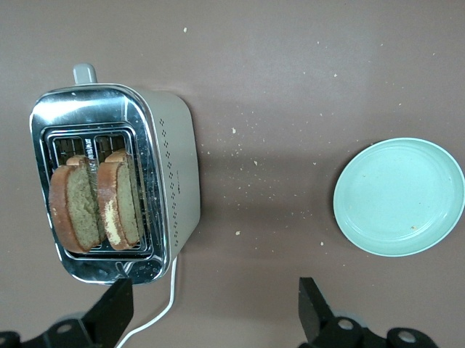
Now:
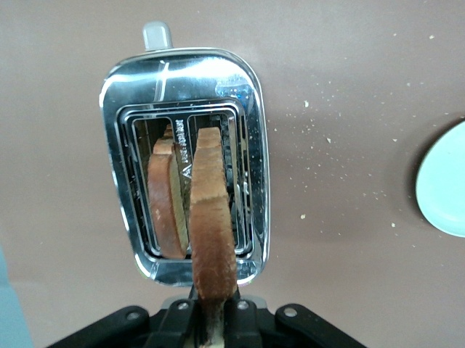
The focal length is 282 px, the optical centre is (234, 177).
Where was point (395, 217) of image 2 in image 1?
[323, 236]
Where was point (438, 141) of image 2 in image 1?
[348, 164]
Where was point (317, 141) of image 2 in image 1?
[245, 164]
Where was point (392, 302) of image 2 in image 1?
hidden
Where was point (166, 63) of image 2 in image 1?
[76, 95]
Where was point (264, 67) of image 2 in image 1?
[196, 99]
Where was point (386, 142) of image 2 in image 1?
[307, 165]
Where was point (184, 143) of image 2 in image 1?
[92, 158]
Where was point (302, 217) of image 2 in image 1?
[237, 233]
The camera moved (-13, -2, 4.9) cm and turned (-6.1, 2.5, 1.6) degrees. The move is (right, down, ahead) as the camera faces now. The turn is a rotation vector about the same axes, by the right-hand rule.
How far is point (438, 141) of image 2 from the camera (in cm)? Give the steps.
In image 1: (348, 164)
Lens distortion: small
Without the rotation = (348, 164) rotated by (6.1, -2.5, -1.6) degrees = (334, 131)
Shift in x = 334 - 438 = -104 px
Pixels from centre = 334 - 234 = 100 px
Depth = (focal length * move right - pixels from centre * move ahead) / shift = (282 * (-13) - 100 * 4.9) / (-104) = (-3666 - 490) / (-104) = -4156 / (-104) = 40.0 cm
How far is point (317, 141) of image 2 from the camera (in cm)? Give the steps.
In image 1: (245, 164)
Lens distortion: small
Without the rotation = (245, 164) rotated by (6.1, -2.5, -1.6) degrees = (232, 134)
Shift in x = 232 - 317 = -85 px
Pixels from centre = 232 - 234 = -2 px
Depth = (focal length * move right - pixels from centre * move ahead) / shift = (282 * (-13) - (-2) * 4.9) / (-85) = (-3666 - (-9.8)) / (-85) = -3656.2 / (-85) = 43.0 cm
